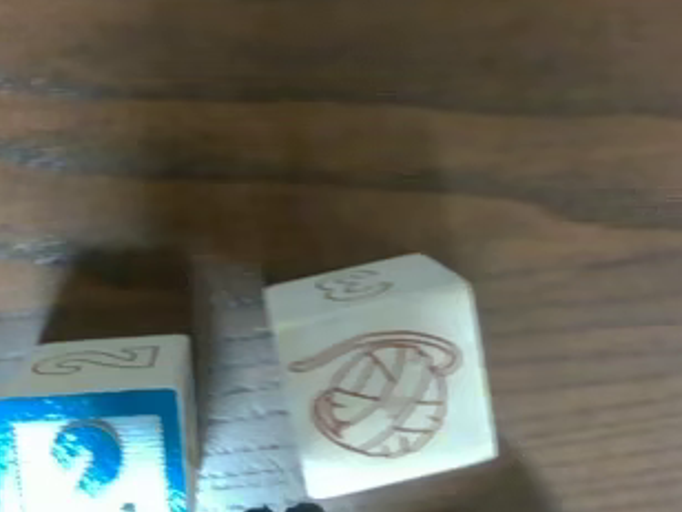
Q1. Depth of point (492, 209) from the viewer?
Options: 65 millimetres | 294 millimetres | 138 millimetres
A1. 138 millimetres

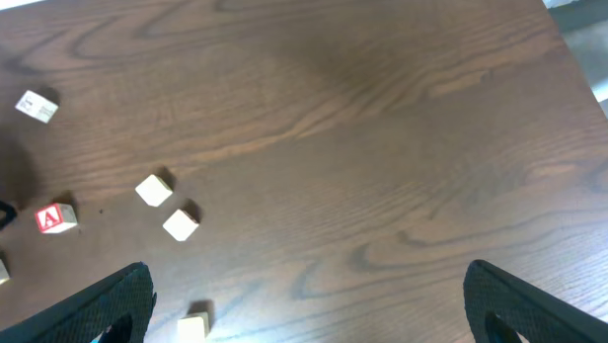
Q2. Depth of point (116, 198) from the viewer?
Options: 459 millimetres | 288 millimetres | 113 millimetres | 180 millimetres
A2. 459 millimetres

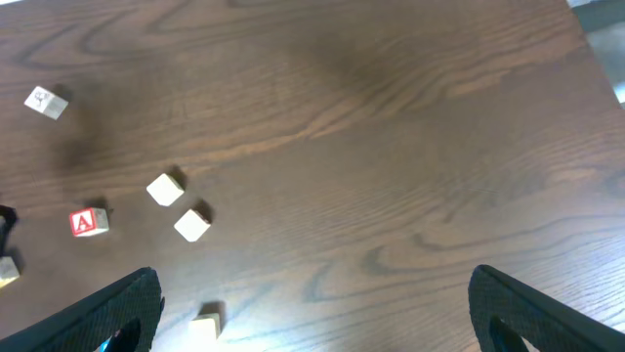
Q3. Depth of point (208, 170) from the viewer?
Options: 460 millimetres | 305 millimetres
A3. 460 millimetres

